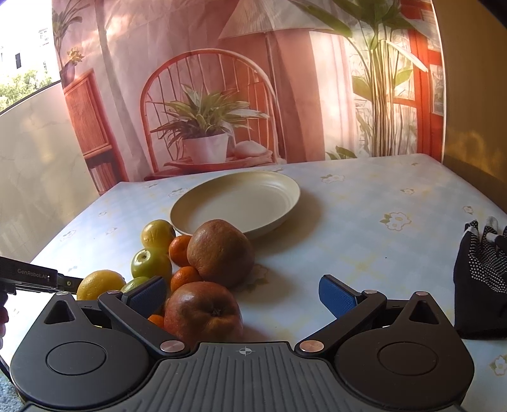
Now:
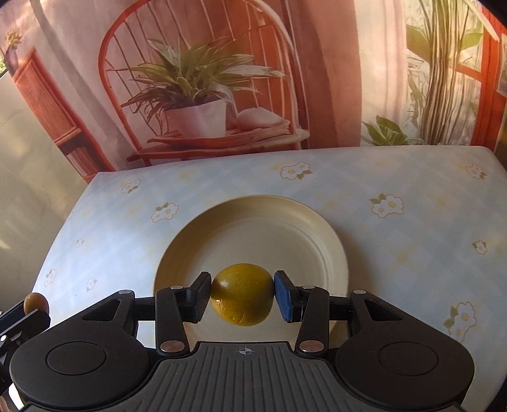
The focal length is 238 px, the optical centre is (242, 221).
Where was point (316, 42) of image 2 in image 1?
[290, 94]
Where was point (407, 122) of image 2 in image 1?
[361, 149]
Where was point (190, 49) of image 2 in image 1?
[209, 95]
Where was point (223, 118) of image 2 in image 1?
[225, 147]
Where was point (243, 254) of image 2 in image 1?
[234, 200]
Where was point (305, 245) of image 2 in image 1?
[275, 192]
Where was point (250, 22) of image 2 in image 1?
[249, 79]
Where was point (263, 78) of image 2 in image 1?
[255, 119]
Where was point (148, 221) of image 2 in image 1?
[166, 197]
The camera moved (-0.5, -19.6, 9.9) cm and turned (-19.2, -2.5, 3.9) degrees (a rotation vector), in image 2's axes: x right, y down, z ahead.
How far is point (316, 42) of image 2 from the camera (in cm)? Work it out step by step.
Match in image 1: (290, 94)
Lens distortion: too large to triangulate
Estimated depth ~ 29.1 cm
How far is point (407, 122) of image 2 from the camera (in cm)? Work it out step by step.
Match in image 1: (361, 149)
Lens distortion: too large to triangulate
Estimated depth ~ 36.3 cm
